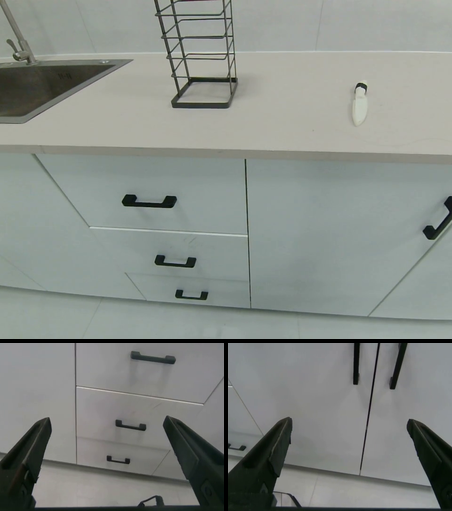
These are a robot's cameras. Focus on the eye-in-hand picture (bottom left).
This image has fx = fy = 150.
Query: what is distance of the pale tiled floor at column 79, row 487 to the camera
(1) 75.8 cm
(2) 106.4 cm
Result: (1)
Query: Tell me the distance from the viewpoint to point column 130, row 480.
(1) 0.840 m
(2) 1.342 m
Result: (1)
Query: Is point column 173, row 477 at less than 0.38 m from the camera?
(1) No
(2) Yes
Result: (1)
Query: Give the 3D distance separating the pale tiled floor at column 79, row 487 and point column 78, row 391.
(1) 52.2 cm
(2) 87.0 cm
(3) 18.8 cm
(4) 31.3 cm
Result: (1)
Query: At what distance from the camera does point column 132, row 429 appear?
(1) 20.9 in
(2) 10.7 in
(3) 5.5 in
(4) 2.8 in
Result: (1)
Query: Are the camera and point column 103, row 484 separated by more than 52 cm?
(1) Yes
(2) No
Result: (1)
